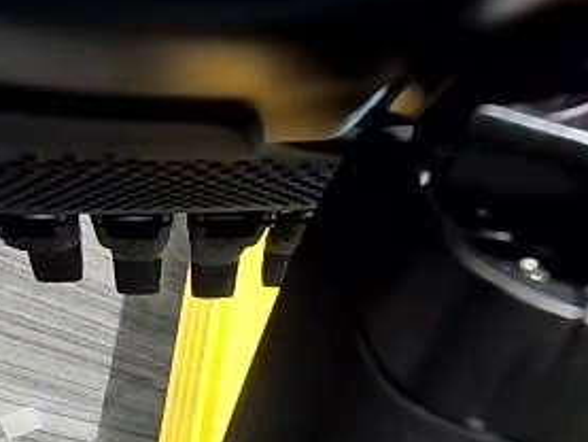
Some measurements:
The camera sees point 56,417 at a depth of 65.8 centimeters.
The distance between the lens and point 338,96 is 6.6 centimeters.
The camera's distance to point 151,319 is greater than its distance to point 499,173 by 70.6 centimeters.
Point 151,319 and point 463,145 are 74.1 centimeters apart.
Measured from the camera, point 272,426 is 7.6 centimeters away.
